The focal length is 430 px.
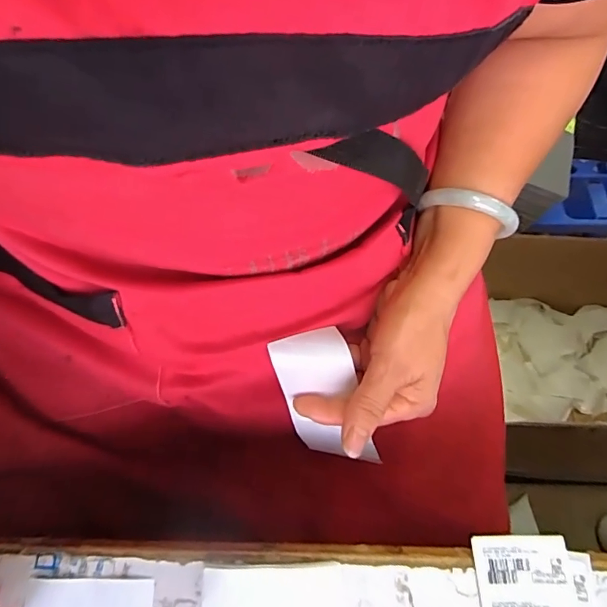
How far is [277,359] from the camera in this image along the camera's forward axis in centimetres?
29.1

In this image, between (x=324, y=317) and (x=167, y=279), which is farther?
(x=324, y=317)

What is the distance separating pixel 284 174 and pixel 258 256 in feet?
0.17

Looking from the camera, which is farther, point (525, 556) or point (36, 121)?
point (525, 556)

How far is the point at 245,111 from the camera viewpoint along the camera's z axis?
0.16 m

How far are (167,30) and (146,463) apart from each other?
320 millimetres

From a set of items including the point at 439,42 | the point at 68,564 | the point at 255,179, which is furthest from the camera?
the point at 68,564

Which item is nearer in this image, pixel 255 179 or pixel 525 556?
pixel 255 179

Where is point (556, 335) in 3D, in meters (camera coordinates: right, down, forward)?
(0.561, 0.063, 1.028)

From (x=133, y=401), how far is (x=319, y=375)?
0.472 feet

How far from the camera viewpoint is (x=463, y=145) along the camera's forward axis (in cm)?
30.7

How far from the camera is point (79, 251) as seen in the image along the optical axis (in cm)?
22.8

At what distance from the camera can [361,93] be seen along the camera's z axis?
17.6cm

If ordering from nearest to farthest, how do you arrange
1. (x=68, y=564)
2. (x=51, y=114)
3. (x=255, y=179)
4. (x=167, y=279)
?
(x=51, y=114) → (x=255, y=179) → (x=167, y=279) → (x=68, y=564)

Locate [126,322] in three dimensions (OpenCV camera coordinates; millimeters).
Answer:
(-108, 11, 254)

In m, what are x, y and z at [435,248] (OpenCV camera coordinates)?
(0.089, -0.040, 0.301)

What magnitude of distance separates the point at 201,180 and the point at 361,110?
79mm

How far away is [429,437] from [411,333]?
157mm

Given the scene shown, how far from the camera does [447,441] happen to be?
0.39 meters

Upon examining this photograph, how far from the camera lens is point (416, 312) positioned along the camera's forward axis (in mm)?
281

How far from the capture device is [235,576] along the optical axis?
257 millimetres

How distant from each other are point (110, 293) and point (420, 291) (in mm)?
193

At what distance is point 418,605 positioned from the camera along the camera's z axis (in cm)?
26.5
